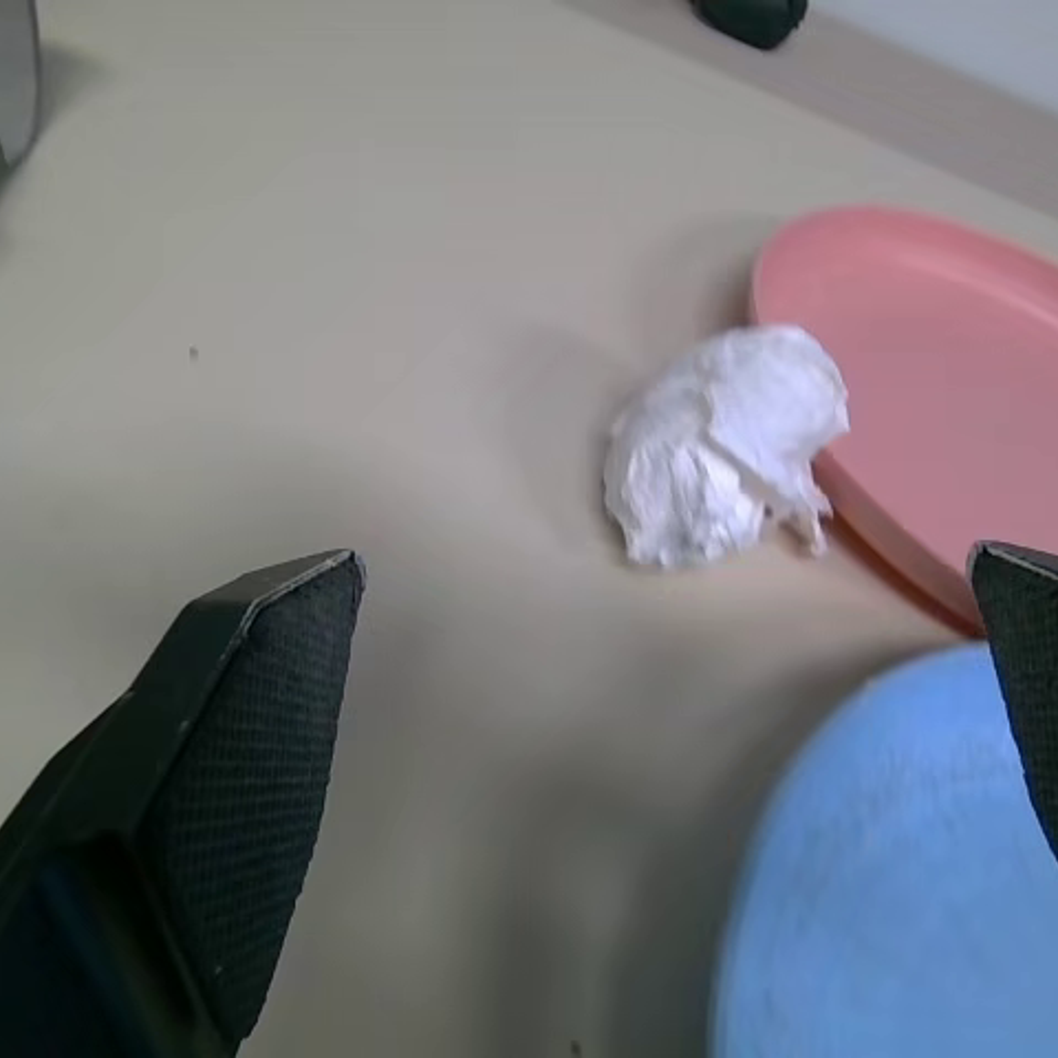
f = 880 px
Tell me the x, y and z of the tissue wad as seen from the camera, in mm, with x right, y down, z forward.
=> (29, -18, 194)
